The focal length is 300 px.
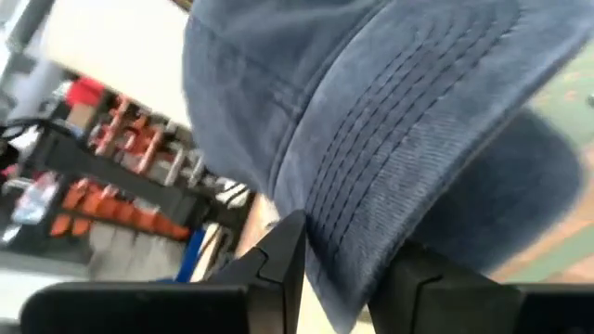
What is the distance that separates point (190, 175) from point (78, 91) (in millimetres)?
844

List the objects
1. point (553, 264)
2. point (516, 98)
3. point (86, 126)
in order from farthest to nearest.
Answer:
point (86, 126) > point (553, 264) > point (516, 98)

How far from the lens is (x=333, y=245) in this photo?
93mm

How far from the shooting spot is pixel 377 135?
0.08 meters

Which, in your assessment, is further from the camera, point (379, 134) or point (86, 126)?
point (86, 126)

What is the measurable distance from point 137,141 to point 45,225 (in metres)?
0.94

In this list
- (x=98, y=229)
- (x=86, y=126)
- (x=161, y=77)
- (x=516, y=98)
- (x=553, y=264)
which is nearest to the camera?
(x=516, y=98)

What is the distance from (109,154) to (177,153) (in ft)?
1.38

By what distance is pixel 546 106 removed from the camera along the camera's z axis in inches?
12.18

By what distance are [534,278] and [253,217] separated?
495 mm

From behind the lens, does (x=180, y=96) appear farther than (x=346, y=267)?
Yes

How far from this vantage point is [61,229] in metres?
2.18

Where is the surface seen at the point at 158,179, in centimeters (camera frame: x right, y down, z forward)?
(-98.1, 7.4, 209.1)

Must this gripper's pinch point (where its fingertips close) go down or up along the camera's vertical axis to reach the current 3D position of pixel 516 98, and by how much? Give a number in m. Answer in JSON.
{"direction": "up", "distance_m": 0.033}

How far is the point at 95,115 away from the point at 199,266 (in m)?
1.59

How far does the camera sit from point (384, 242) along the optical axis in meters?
0.07

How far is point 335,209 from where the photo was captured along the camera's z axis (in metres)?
0.09

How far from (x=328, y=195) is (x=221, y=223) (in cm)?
58.9

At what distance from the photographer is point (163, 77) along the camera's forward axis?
0.43m

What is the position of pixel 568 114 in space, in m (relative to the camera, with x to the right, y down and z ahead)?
(0.264, -0.053, 0.290)

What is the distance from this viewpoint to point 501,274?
0.28 metres

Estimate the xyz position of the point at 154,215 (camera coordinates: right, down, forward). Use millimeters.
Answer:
(-1167, 379, 2423)

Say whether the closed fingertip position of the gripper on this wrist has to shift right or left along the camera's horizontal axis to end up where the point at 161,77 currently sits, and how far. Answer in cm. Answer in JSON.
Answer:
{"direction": "left", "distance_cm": 20.5}

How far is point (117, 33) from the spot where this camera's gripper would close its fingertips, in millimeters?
407

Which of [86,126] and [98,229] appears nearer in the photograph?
[86,126]

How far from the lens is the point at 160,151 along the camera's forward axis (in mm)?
2099

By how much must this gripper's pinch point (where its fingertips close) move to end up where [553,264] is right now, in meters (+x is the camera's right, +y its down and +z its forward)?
(0.207, 0.063, 0.144)
